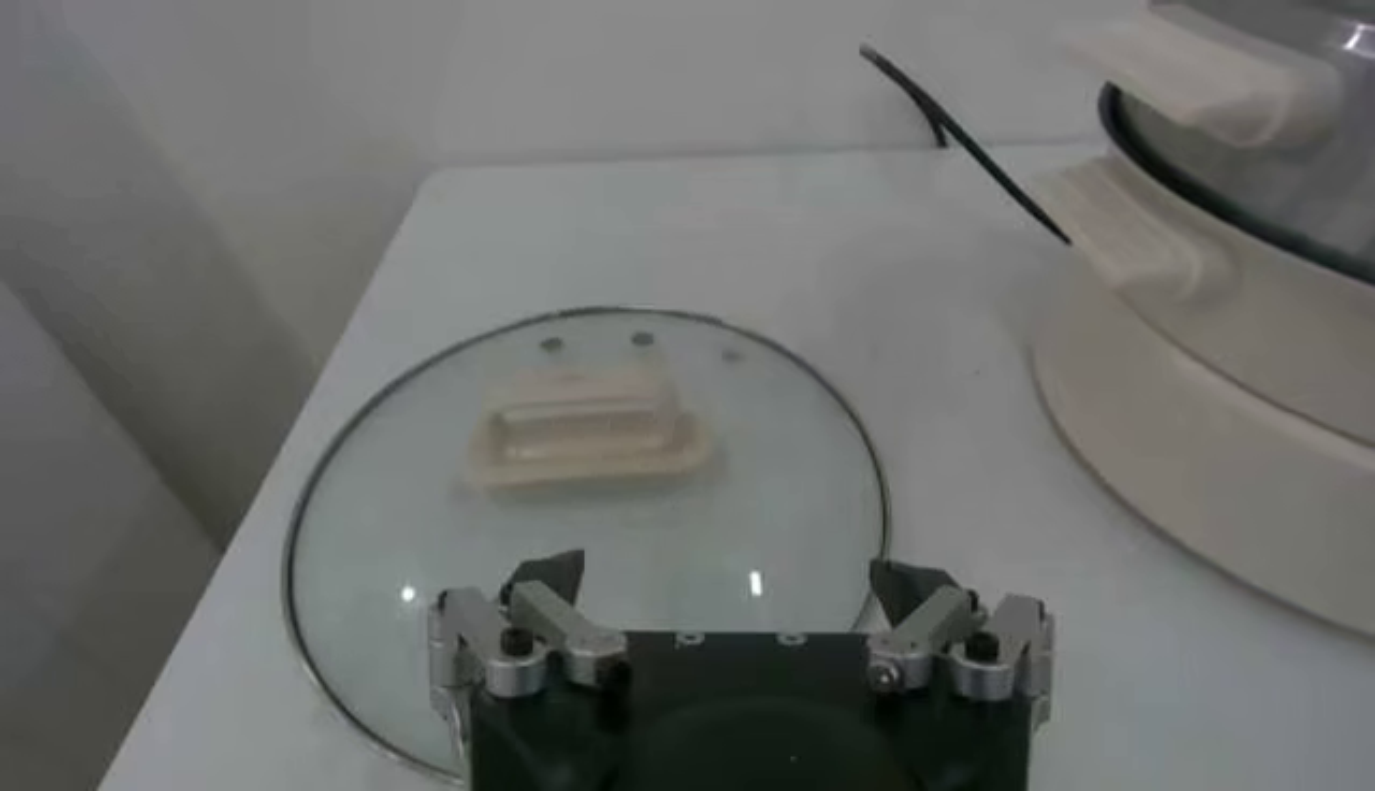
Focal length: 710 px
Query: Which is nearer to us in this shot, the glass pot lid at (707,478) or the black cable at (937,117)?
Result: The glass pot lid.
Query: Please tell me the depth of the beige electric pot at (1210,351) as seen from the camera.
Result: 27.2 centimetres.
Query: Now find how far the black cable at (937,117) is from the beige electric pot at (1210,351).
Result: 26.1 centimetres.
